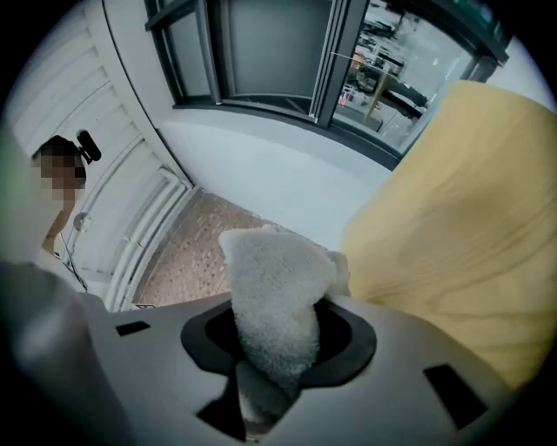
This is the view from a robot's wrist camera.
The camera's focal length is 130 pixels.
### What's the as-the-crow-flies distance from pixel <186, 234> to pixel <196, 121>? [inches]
~50.7 in

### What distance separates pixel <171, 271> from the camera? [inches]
~51.4 in

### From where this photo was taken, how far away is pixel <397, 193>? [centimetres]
~26.5 cm

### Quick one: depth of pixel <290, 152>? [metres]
~0.690 m

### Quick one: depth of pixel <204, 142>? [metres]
~0.871 m

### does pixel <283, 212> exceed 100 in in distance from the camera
no

